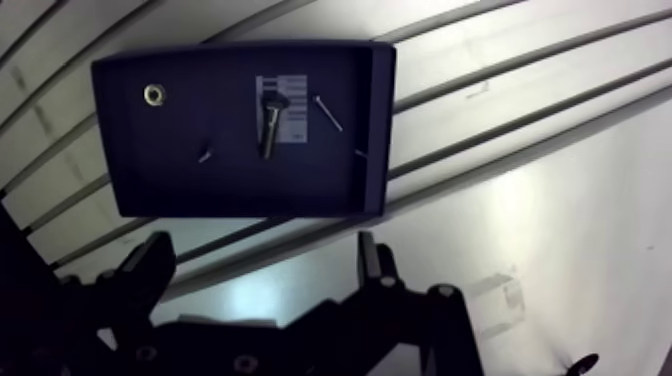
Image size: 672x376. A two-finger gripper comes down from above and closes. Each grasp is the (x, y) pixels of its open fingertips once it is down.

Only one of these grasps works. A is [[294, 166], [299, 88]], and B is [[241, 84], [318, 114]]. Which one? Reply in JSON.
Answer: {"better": "B", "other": "slips"}

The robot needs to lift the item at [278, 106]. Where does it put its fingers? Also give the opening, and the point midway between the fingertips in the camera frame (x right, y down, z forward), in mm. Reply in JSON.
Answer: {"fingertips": [[267, 165], [270, 86]], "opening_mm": 60, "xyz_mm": [-45, -51, 270]}

